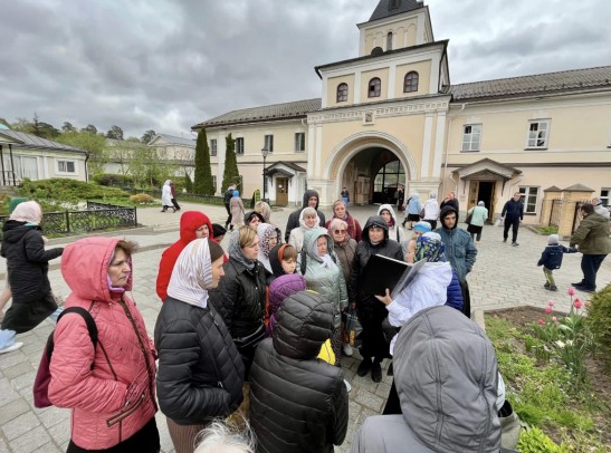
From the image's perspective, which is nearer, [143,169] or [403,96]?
[403,96]

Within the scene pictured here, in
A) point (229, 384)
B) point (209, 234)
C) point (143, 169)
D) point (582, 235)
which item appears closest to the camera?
point (229, 384)

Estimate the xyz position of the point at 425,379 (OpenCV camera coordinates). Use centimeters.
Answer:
(42, 53, 96)

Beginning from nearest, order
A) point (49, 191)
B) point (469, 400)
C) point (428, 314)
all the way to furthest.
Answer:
point (469, 400)
point (428, 314)
point (49, 191)

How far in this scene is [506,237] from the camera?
34.7 feet

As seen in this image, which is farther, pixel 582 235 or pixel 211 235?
pixel 582 235

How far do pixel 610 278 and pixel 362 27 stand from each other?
23.0 metres

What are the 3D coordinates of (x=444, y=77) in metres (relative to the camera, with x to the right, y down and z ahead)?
(10.69, -11.52, 20.85)

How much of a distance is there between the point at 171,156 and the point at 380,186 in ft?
143

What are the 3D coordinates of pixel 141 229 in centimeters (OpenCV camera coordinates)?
(-623, 9, 1064)

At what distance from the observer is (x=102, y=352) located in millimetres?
1430

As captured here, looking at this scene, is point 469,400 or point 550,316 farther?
point 550,316

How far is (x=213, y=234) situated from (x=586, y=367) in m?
4.64

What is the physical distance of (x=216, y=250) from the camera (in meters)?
1.71

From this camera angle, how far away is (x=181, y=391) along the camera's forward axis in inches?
54.9

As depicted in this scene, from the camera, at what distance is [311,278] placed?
2.97 metres

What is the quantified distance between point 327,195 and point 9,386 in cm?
1947

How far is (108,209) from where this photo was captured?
10.3 meters

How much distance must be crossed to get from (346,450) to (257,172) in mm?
25357

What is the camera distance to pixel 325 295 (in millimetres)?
2956

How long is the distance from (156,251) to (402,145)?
16.0 metres

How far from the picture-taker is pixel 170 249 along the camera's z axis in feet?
8.98

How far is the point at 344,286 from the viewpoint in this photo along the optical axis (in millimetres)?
3179
